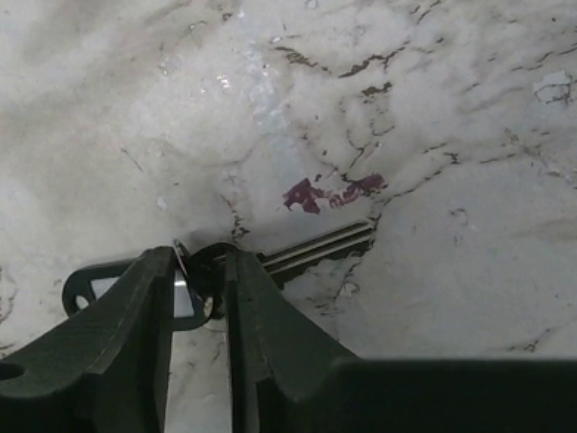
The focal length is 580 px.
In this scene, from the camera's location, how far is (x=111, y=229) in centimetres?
16.1

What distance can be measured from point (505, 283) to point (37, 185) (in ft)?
0.421

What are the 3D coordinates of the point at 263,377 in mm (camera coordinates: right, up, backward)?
(-3, -20, -73)

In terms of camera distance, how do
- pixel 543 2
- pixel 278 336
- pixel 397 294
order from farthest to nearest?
pixel 397 294 > pixel 543 2 > pixel 278 336

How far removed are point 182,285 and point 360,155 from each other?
0.059 metres

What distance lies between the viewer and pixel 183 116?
0.490ft

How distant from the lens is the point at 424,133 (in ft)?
0.461

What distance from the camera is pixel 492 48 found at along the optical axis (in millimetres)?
134

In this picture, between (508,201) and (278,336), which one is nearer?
(278,336)

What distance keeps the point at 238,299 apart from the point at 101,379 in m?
0.053

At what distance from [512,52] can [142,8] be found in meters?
0.090

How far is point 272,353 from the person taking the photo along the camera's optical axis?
0.275 feet

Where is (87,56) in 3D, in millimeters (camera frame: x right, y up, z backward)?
(-54, 43, -150)

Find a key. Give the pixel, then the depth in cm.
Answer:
(318,250), 15.2 cm

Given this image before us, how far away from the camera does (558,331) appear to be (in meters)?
0.146

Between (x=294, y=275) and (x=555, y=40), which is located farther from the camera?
(x=294, y=275)

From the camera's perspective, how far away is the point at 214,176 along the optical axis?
152mm

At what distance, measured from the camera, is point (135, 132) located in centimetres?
15.3
